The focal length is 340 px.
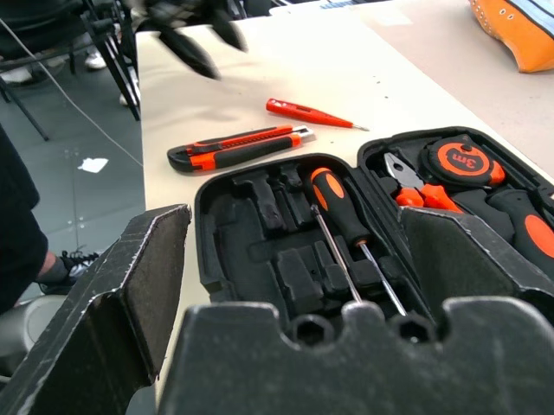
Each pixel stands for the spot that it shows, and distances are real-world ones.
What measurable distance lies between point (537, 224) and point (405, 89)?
245mm

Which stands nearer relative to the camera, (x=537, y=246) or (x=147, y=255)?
(x=147, y=255)

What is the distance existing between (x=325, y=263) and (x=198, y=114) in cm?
25.9

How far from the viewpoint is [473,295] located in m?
0.068

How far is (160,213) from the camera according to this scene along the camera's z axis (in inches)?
3.23

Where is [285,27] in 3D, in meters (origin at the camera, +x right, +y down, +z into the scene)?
(0.017, -0.307, 0.598)

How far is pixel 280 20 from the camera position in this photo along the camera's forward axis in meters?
0.622

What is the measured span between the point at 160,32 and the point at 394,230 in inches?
12.01

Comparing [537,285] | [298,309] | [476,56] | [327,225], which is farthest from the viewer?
[476,56]

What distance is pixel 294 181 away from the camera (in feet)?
0.972

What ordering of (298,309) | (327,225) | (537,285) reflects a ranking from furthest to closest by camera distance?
(327,225)
(298,309)
(537,285)

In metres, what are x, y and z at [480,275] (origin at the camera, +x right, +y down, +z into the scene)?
(0.040, 0.014, 0.066)

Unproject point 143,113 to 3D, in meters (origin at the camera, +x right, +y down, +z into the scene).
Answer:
(-0.161, -0.110, 0.419)

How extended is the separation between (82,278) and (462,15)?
737mm

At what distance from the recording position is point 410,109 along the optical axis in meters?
0.405

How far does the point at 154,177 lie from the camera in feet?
1.120

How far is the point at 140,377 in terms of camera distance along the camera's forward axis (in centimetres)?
6.8

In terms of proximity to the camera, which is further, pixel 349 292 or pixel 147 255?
pixel 349 292

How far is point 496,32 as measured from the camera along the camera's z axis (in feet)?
1.618

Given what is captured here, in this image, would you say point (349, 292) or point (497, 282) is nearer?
point (497, 282)

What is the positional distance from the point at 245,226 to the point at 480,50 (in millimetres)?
460

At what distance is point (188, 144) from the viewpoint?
35.4 cm

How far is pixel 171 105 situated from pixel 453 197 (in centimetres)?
33.4
